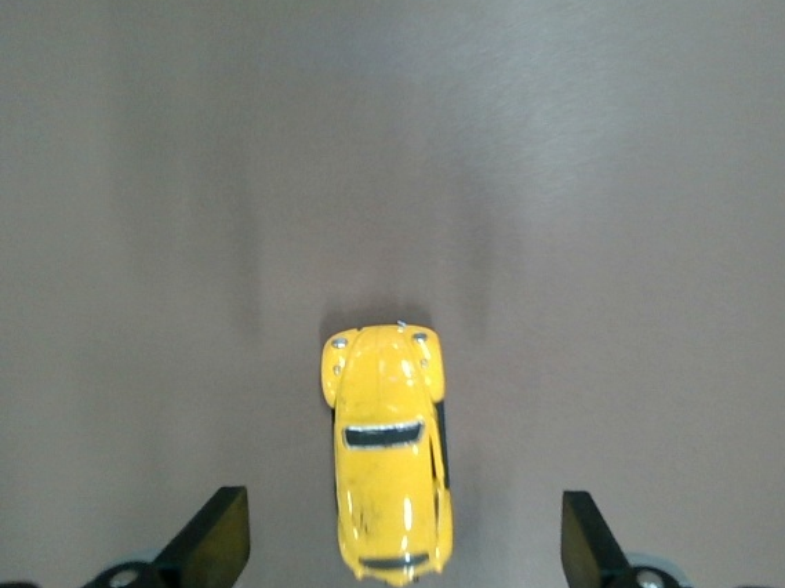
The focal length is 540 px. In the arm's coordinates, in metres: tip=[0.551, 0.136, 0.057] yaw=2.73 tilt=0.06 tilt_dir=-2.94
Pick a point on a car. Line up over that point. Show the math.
Car: at (388, 452)
Going straight down, the gripper lands at: (410, 466)
Gap right in the picture ≈ -0.008 m
Gap up in the picture ≈ 0.006 m
Picture right, in the arm's axes = (cos(yaw), sin(yaw)) = (cos(2.73), sin(2.73)) = (-0.916, 0.400)
Picture up, in the arm's axes = (-sin(yaw), cos(yaw)) = (-0.400, -0.916)
Move = gap right * picture right + gap up * picture up = -0.008 * (-0.916, 0.400) + 0.006 * (-0.400, -0.916) = (0.005, -0.009) m
Target = tip + move = (0.551, 0.136) + (0.005, -0.009) = (0.556, 0.127) m
Length of the move = sqrt(0.005^2 + (-0.009)^2) = 0.010 m
Lined up before moving (within 0.02 m)? 0.010 < 0.02, so yes
